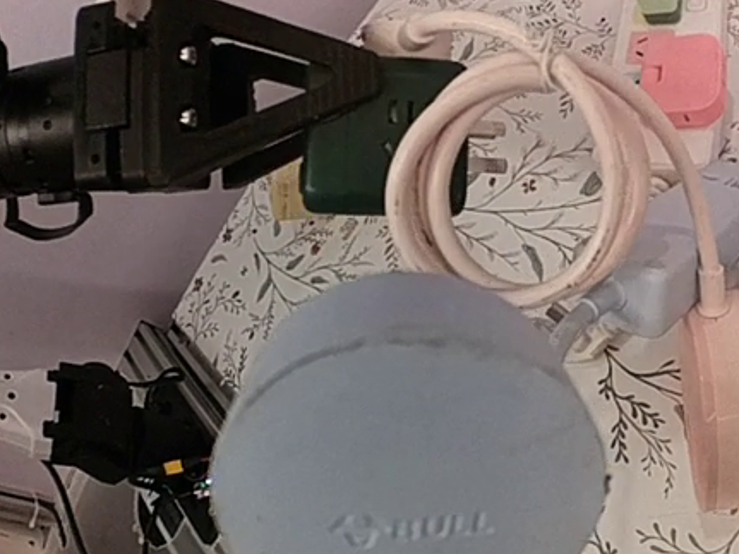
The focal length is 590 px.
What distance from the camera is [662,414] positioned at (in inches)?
11.26

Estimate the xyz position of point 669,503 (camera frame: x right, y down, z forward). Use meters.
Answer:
(0.157, 0.118, 0.264)

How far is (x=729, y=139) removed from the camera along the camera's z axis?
0.322 m

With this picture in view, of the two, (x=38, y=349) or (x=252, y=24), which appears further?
(x=38, y=349)

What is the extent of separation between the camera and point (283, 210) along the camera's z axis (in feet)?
1.657

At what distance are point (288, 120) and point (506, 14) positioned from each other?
0.406m

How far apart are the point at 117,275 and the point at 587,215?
1.753 ft

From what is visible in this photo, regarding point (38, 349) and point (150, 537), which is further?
point (38, 349)

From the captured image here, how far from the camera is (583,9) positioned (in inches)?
17.60

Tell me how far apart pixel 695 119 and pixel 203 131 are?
0.275m

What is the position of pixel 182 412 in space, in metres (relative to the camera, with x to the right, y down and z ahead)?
(-0.184, 0.129, 0.542)

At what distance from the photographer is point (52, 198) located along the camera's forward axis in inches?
8.64

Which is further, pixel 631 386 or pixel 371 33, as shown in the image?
pixel 631 386

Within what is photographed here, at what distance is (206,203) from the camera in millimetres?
701

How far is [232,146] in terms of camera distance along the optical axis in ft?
0.593

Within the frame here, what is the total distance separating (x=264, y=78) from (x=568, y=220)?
8.90 inches

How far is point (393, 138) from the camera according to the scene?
193 mm

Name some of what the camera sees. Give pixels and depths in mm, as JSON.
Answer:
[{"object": "plug", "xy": [405, 443], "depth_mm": 45}]
